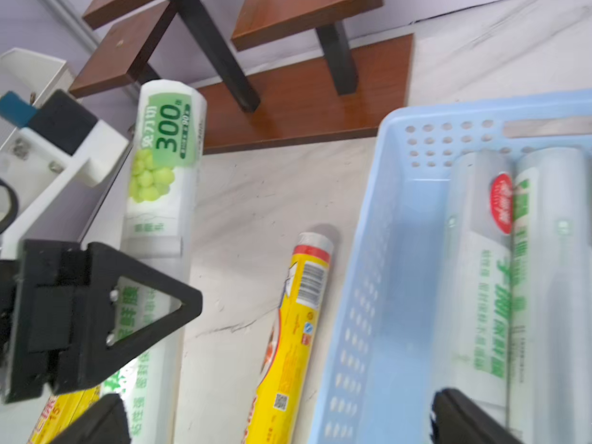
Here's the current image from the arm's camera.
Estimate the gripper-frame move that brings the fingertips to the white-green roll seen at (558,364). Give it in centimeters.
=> Right by 17.3 centimeters / down by 7.2 centimeters / forward by 8.1 centimeters
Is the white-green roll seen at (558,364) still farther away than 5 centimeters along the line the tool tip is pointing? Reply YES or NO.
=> YES
